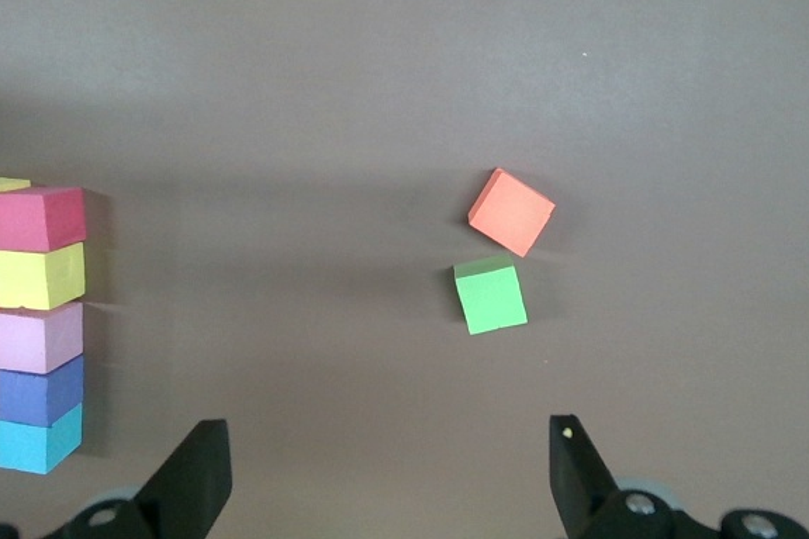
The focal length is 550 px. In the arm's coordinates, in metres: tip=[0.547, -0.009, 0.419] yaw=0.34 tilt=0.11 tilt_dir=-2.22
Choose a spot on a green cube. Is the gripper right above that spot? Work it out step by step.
Green cube: at (487, 283)
Going straight down, the gripper lands at: (448, 213)
Error right in the image ≈ 0.040 m
Error up in the image ≈ -0.061 m
Image right, in the arm's axes = (cos(yaw), sin(yaw)) = (cos(0.34), sin(0.34)) = (0.943, 0.333)
Image up, in the arm's axes = (-sin(yaw), cos(yaw)) = (-0.333, 0.943)
Move = error right × image right + error up × image up = 0.040 × (0.943, 0.333) + (-0.061) × (-0.333, 0.943) = (0.058, -0.044) m
Target = tip + move = (0.547, -0.009) + (0.058, -0.044) = (0.605, -0.053) m
Length of the move = √(0.058² + (-0.044)²) = 0.073 m
Lined up (within 0.02 m)? 0.073 ≥ 0.02, so no
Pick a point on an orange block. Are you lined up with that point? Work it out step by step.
Orange block: at (512, 213)
Going straight down, the gripper lands at: (448, 213)
Error right in the image ≈ 0.063 m
Error up in the image ≈ 0.008 m
Image right, in the arm's axes = (cos(yaw), sin(yaw)) = (cos(0.34), sin(0.34)) = (0.943, 0.333)
Image up, in the arm's axes = (-sin(yaw), cos(yaw)) = (-0.333, 0.943)
Move = error right × image right + error up × image up = 0.063 × (0.943, 0.333) + 0.008 × (-0.333, 0.943) = (0.057, 0.029) m
Target = tip + move = (0.547, -0.009) + (0.057, 0.029) = (0.604, 0.020) m
Length of the move = √(0.057² + 0.029²) = 0.064 m
Lined up (within 0.02 m)? 0.064 ≥ 0.02, so no
